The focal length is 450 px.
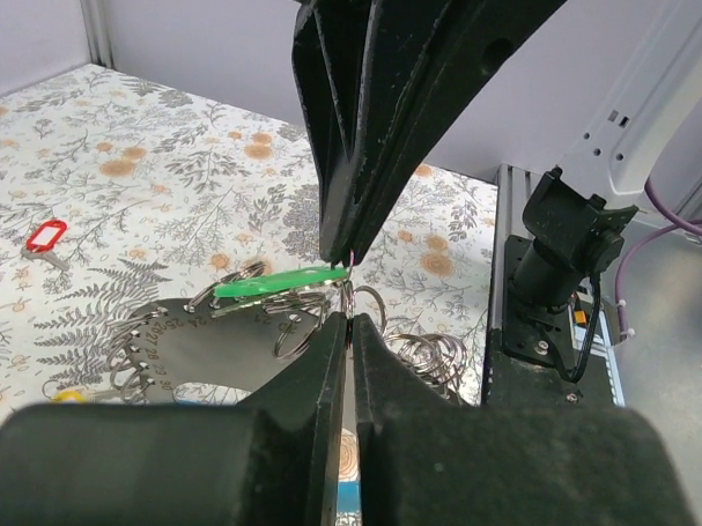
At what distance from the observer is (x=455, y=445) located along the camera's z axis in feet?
0.106

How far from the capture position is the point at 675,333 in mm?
497

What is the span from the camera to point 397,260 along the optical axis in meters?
0.515

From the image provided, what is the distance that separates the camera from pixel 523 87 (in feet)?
2.185

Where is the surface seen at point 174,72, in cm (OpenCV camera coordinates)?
(-31.4, -33.9, 80.0)

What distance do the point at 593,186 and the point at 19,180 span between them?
59.2 cm

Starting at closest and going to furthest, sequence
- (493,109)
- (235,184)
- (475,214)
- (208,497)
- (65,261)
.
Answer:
(208,497) < (65,261) < (235,184) < (475,214) < (493,109)

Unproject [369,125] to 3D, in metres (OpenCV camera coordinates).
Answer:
(0.005, -0.037, 0.122)

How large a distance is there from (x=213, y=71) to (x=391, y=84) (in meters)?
0.763

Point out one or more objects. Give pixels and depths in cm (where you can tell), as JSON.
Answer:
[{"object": "red tag", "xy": [44, 236], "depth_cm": 44.6}, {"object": "floppy grey band", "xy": [206, 342]}]

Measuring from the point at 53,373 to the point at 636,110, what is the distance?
49.0 centimetres

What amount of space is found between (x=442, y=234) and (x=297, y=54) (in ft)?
1.431

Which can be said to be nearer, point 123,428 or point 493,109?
point 123,428

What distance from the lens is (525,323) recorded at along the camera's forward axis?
46.0 cm

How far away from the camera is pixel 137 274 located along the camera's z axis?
0.432 meters

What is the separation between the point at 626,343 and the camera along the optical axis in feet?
1.552

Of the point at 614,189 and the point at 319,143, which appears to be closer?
the point at 319,143

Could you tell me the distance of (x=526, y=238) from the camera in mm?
592
